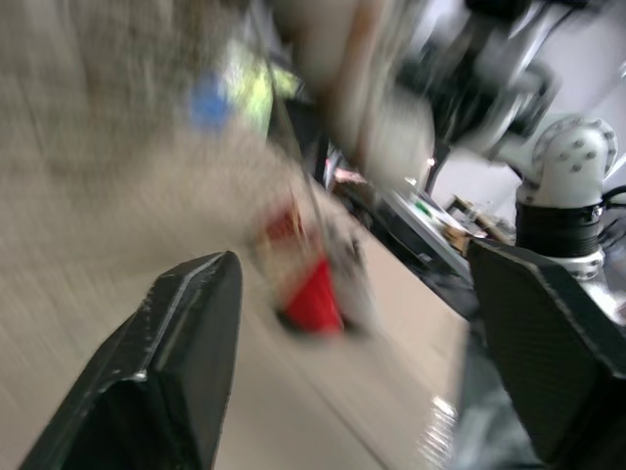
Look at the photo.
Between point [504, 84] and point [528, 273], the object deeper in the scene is point [504, 84].
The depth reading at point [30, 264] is 22 cm.
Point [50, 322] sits 21 cm from the camera.
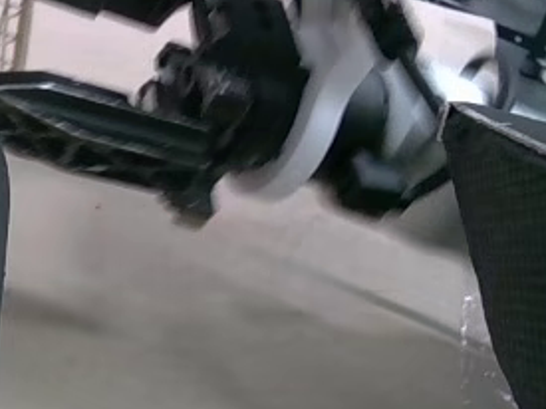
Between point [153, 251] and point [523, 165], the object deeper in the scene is point [153, 251].
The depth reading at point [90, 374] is 26 cm.
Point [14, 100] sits 19 cm from the camera.
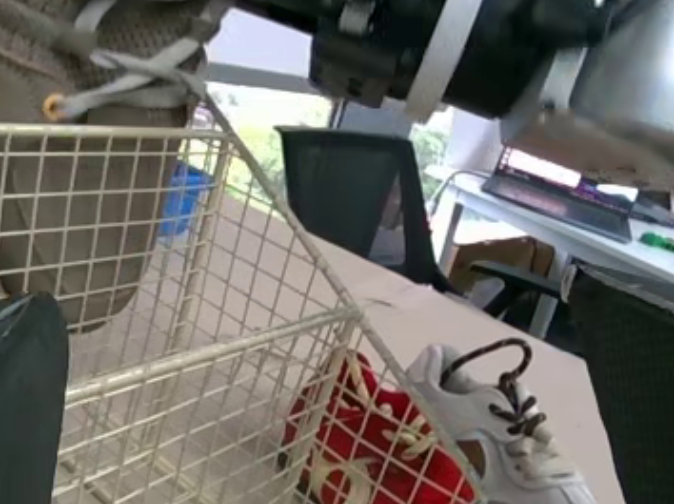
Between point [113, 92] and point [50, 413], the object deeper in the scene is point [113, 92].
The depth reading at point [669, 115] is 22 cm.
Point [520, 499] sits 39 cm from the camera.
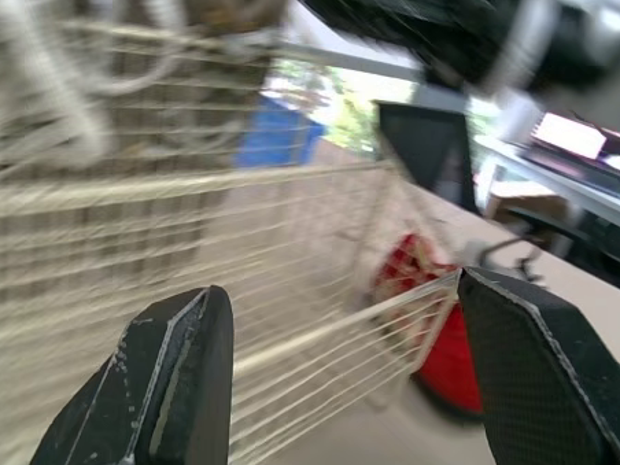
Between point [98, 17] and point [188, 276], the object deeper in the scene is point [188, 276].
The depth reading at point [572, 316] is 7 cm.
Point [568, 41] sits 26 cm from the camera.
